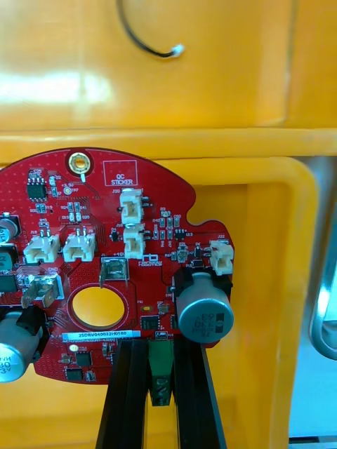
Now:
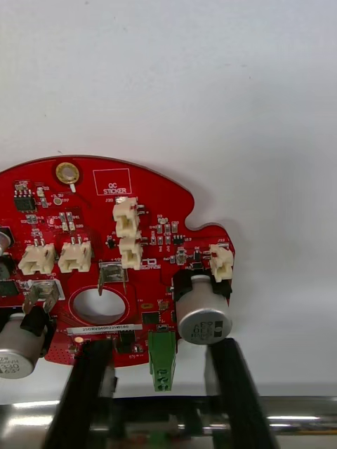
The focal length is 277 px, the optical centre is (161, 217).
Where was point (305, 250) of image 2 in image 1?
out of view
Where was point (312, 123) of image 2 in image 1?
out of view
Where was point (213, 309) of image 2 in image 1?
moved
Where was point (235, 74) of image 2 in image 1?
out of view
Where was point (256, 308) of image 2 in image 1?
out of view
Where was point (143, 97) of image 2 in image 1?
out of view
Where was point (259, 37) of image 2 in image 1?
out of view
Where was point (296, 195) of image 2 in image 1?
out of view
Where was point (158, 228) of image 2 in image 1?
moved
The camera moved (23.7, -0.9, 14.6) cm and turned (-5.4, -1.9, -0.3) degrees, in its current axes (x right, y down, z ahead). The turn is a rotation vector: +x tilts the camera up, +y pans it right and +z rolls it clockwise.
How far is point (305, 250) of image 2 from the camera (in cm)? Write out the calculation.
Match in image 1: out of view, so can't triangulate
Depth by eye ≈ 10.0 cm
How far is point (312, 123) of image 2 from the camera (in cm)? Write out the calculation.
Match in image 1: out of view, so can't triangulate
Depth by eye ≈ 8.4 cm
